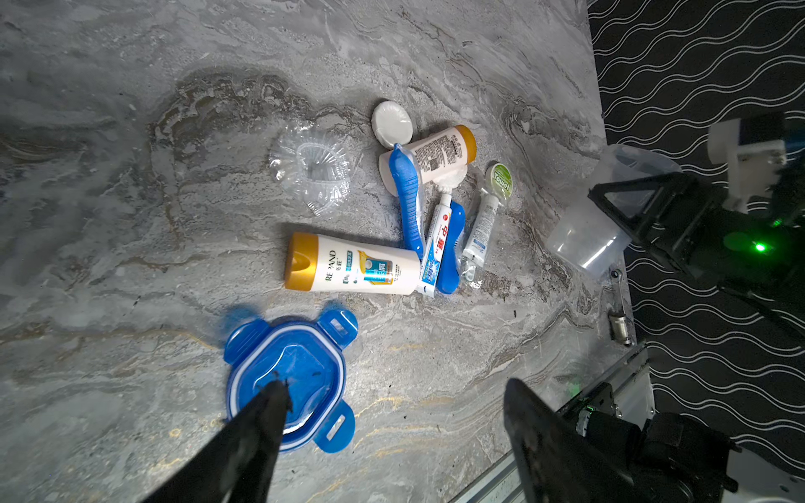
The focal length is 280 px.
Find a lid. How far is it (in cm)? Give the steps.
Position in the image: (292, 351)
Edges: (229, 379), (345, 381)
Apparent size = √((345 - 229)² + (381 - 379)²) = 116 px
Actual size ≈ 8.4 cm
Depth = focal length · actual size / apparent size = 280 · 8.4 / 116 = 20.3 cm
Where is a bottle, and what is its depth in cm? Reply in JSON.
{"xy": [328, 264], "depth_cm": 22.1}
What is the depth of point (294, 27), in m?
0.247
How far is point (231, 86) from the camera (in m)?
0.216
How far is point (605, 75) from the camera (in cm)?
62.0
